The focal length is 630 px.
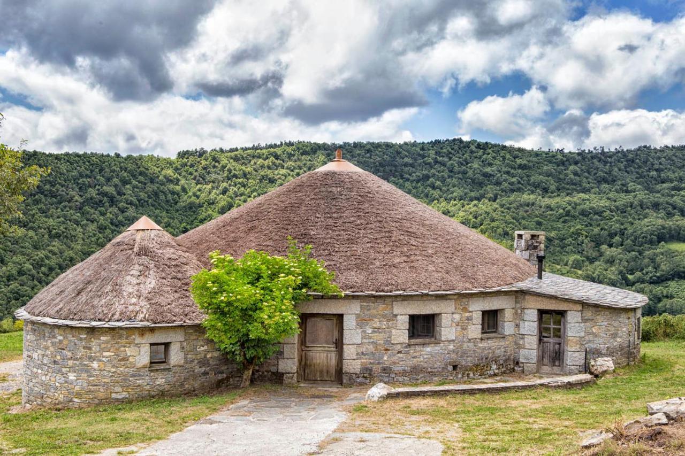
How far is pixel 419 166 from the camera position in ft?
155

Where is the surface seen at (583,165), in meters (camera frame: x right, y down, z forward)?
(17.80, -4.59, 46.56)

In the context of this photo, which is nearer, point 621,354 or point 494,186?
point 621,354

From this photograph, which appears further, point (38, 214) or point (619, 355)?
point (38, 214)

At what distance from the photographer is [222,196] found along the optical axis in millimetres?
40625

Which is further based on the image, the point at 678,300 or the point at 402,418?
the point at 678,300

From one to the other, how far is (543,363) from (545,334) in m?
0.76

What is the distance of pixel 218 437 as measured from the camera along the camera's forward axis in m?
10.5

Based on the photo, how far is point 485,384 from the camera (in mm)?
14852

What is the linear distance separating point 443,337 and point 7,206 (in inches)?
578

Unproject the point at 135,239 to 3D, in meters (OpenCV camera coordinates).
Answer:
(-5.34, 0.30, 16.23)

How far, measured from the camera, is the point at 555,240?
36062 millimetres

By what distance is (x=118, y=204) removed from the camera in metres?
38.7

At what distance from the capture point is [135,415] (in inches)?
492

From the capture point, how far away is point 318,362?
15.6 m

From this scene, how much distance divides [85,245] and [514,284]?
25.0m

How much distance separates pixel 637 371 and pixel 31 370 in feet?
49.2

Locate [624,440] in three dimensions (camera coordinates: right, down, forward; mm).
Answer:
(3572, 2694, 7977)

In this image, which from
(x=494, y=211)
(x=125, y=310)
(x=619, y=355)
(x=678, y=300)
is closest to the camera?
(x=125, y=310)

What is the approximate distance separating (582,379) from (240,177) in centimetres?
3296

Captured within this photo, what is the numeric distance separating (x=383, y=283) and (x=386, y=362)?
6.39 ft

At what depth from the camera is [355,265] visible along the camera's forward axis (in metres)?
15.9

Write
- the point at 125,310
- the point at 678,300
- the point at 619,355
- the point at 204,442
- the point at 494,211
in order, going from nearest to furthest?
the point at 204,442 → the point at 125,310 → the point at 619,355 → the point at 678,300 → the point at 494,211
